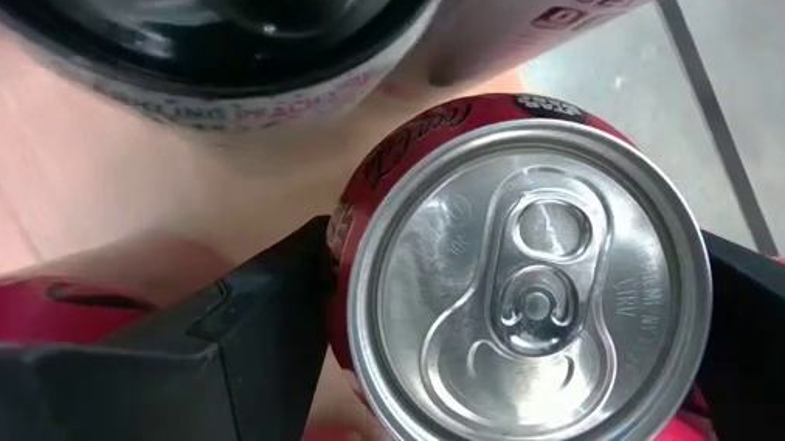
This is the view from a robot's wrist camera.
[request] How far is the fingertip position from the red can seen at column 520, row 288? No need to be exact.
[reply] ~4 cm
